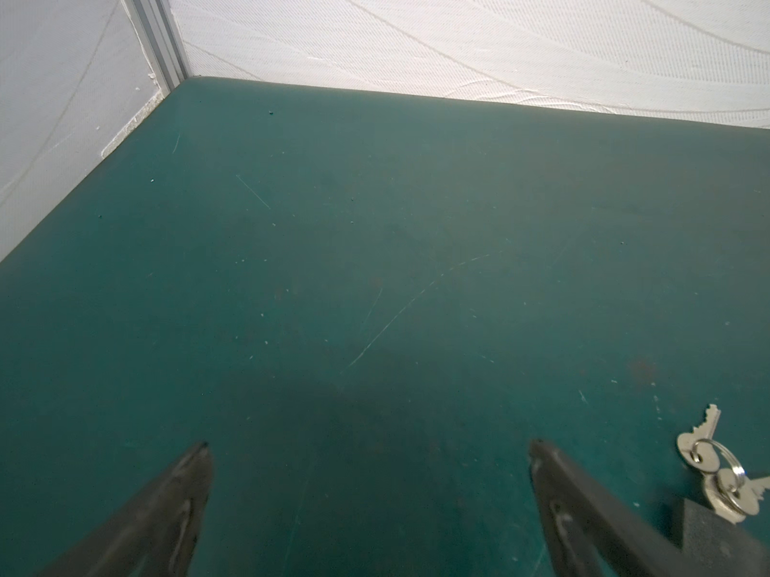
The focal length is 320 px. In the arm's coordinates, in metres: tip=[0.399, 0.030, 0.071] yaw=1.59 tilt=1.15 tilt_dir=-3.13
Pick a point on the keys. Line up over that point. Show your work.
Keys: pixel (713, 467)
Spot straight below the gripper: (363, 498)
Offset right in the image ≈ 0.163 m
Offset up in the image ≈ 0.010 m
Image right, in the arm's axes = (cos(yaw), sin(yaw)) = (cos(1.59), sin(1.59)) = (-0.019, 1.000)
Image up, in the arm's axes = (-sin(yaw), cos(yaw)) = (-1.000, -0.019)
Move = offset right * image right + offset up * image up = 0.163 * (-0.019, 1.000) + 0.010 * (-1.000, -0.019) = (-0.013, 0.163) m
Target = tip + move = (0.399, 0.030) + (-0.013, 0.163) = (0.386, 0.193) m
Distance to move = sqrt((-0.013)^2 + 0.163^2) = 0.164 m
Lined up to begin with (within 0.02 m)? 0.164 >= 0.02, so no
